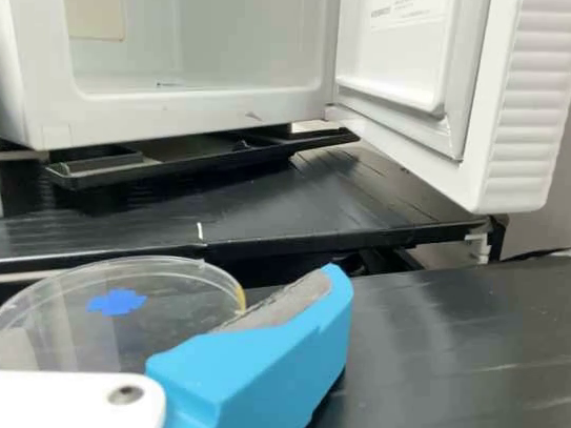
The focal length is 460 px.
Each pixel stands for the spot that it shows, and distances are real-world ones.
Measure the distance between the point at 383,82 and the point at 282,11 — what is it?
0.758ft

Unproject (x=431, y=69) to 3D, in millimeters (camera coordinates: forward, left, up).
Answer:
(266, -82, 81)

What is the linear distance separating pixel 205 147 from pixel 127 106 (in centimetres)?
8.4

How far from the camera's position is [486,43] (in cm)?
21.5

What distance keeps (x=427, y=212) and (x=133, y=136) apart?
231mm

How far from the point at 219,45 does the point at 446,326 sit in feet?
1.716

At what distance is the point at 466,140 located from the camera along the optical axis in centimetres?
23.4

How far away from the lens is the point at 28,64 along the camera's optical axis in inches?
11.85

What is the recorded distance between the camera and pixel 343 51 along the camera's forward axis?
0.463 m

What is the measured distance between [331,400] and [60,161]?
293 millimetres

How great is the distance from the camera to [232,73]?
1.961ft

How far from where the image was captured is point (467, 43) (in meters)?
0.223

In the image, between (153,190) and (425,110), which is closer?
(425,110)

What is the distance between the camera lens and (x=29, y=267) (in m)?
0.254

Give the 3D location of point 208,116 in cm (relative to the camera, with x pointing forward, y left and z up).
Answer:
(41.1, 6.9, 8.7)

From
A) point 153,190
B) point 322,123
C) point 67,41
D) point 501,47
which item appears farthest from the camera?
point 322,123

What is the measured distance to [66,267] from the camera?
258 millimetres

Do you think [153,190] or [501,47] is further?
[153,190]

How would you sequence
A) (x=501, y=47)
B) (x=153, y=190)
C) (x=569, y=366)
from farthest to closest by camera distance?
(x=153, y=190)
(x=501, y=47)
(x=569, y=366)

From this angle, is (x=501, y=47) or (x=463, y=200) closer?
(x=501, y=47)

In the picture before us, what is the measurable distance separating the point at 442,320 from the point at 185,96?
0.944ft

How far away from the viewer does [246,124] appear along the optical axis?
1.459ft

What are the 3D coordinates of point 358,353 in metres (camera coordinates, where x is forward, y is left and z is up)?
(0.166, -0.026, -0.051)
